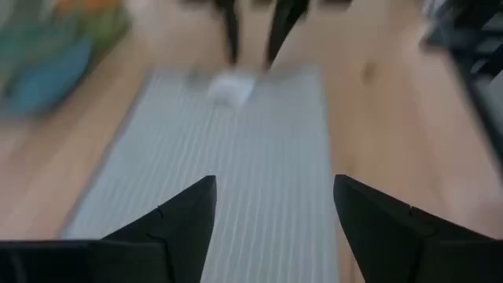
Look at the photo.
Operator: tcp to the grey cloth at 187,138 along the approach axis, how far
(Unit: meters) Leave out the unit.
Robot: 0.119
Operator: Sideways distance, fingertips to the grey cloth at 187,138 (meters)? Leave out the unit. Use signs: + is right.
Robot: -0.070
